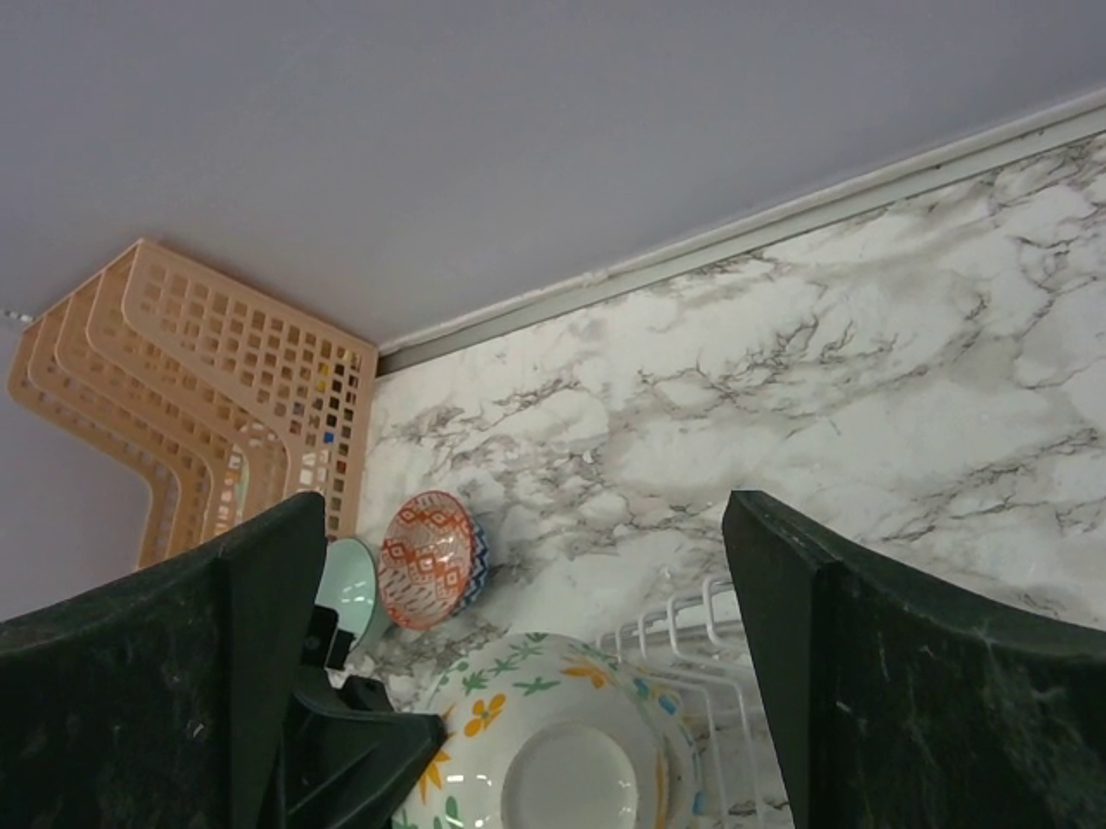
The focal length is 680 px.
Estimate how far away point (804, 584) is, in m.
0.103
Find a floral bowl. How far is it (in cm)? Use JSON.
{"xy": [555, 743], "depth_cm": 24.0}
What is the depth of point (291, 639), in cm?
12.8
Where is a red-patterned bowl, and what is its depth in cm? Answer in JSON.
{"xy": [427, 548], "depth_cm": 62.9}
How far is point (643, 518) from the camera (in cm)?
52.6
